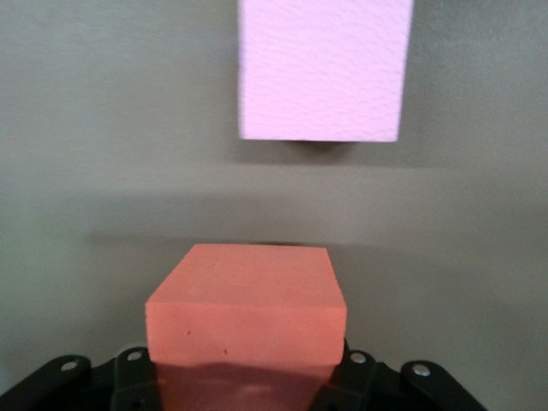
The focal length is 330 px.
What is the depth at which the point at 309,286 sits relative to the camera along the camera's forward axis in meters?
0.123

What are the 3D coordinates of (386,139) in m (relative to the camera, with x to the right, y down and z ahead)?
(0.041, -0.026, 0.125)

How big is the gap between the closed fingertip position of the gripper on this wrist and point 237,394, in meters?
0.053

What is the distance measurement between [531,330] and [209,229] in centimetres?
20.7

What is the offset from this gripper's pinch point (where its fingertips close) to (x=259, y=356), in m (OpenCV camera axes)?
(0.005, -0.014, -0.056)

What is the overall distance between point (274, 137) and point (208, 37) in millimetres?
89

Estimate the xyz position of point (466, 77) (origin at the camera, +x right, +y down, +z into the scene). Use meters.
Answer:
(0.097, -0.068, 0.169)

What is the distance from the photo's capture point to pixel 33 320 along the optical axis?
24.2 centimetres

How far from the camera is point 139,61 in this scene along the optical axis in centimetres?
18.5

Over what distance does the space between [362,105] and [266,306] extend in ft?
0.260

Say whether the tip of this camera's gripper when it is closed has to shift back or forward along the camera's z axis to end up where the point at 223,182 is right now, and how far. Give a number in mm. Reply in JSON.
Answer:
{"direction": "forward", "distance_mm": 34}

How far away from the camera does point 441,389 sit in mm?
96

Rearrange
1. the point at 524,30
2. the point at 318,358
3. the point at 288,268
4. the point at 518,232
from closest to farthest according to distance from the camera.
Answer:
the point at 318,358
the point at 288,268
the point at 524,30
the point at 518,232

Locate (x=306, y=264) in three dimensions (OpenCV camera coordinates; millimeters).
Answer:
(13, 24, 146)

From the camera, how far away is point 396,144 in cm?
18.1

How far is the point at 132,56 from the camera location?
18.4 cm

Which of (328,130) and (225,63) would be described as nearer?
(328,130)

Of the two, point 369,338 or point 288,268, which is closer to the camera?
point 288,268

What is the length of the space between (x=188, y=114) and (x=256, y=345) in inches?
5.34

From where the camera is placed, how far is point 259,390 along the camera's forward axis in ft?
0.363

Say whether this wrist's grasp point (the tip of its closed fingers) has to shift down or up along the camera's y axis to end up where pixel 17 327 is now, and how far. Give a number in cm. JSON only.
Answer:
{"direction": "down", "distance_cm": 2.6}

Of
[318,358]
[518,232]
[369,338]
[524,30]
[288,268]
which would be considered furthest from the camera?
[369,338]

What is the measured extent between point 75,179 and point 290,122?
15.7 centimetres

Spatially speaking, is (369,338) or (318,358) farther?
(369,338)

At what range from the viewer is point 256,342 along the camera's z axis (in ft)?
0.352

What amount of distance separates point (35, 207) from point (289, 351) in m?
0.202

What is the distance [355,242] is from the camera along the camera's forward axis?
7.83 inches
